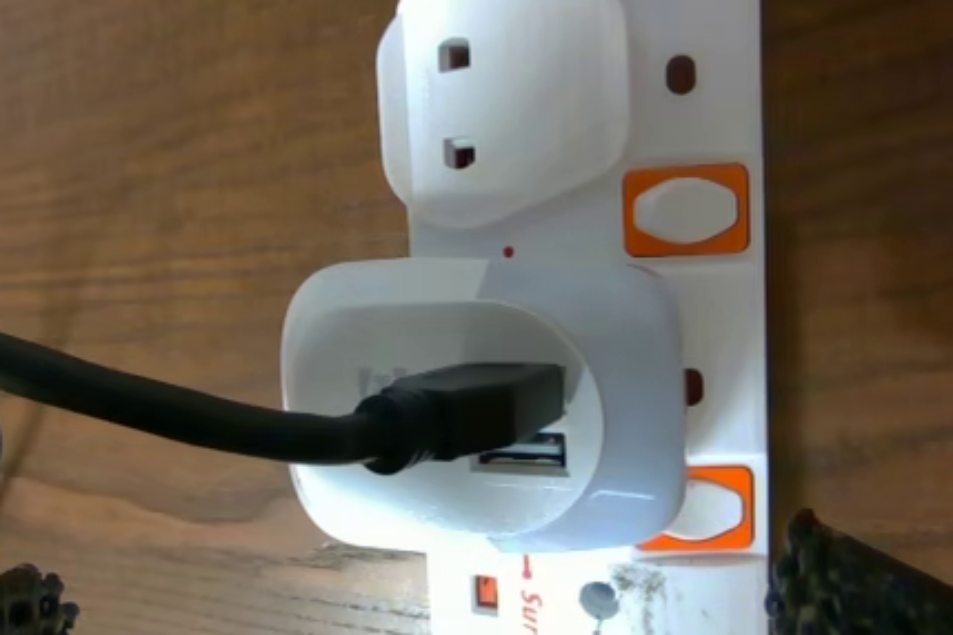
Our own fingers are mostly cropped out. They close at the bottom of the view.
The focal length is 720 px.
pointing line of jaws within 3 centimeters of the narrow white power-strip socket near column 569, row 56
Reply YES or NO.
NO
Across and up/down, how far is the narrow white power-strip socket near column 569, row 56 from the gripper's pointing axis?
3.1 centimeters to the right, then 6.4 centimeters up.
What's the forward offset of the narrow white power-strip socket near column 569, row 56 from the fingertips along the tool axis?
About 6.3 centimeters.
